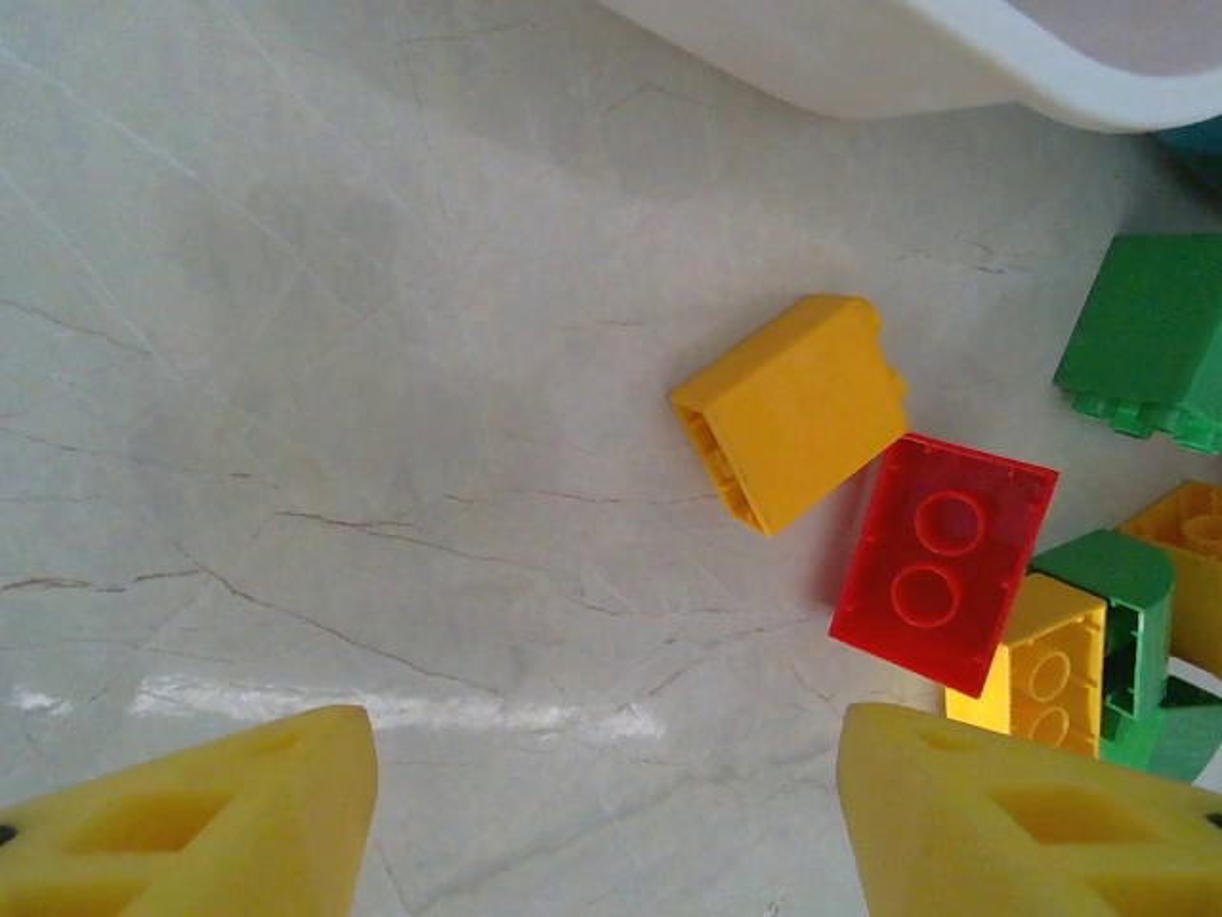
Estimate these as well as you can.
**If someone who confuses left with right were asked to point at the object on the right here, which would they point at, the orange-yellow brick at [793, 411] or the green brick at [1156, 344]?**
the orange-yellow brick

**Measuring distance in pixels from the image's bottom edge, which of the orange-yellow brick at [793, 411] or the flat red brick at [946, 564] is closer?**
the flat red brick

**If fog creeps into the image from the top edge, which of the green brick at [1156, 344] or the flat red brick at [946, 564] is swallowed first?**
the green brick

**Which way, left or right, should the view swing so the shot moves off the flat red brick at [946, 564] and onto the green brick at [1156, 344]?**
right

